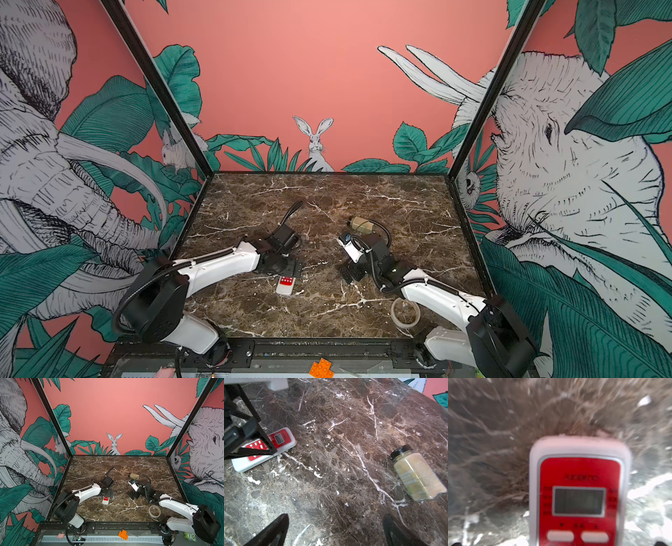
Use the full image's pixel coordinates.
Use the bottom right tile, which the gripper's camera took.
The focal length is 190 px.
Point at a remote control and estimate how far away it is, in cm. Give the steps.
Location: (578, 529)
Edge pixels: (529, 527), (623, 527)
Size in the image = 623 − 529 = 94 px
True size ≈ 5.3 cm
Distance from the camera = focal length × true size / size in the image = 190 × 5.3 / 94 = 10.7 cm
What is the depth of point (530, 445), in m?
0.114
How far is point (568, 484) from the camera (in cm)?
10.2
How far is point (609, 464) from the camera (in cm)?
10.0
